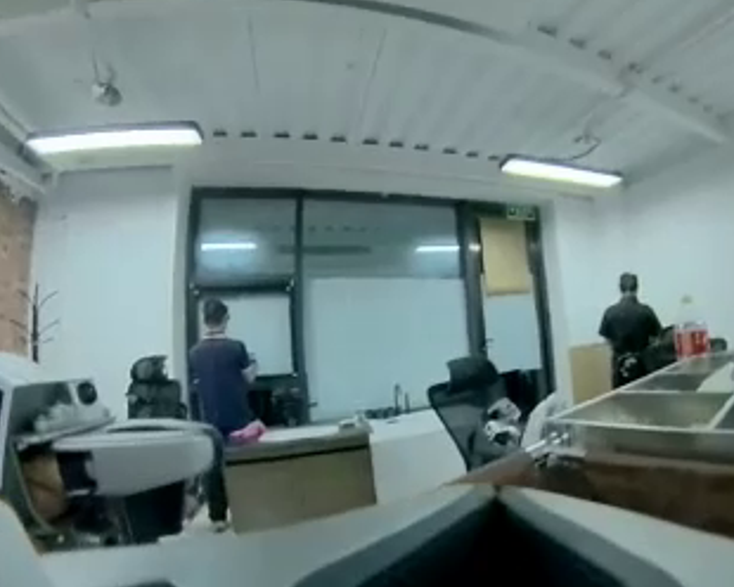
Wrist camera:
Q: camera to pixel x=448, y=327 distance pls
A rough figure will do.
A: around 3.4 metres
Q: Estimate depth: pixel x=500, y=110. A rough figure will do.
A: around 2.5 metres
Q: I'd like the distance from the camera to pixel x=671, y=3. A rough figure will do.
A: around 1.1 metres
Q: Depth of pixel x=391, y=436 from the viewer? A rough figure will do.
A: around 2.5 metres
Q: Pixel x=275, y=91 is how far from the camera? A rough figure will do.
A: around 2.4 metres
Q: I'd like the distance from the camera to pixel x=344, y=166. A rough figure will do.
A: around 3.1 metres
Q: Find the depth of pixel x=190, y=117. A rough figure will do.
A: around 2.7 metres
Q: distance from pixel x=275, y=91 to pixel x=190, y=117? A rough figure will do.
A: around 0.8 metres
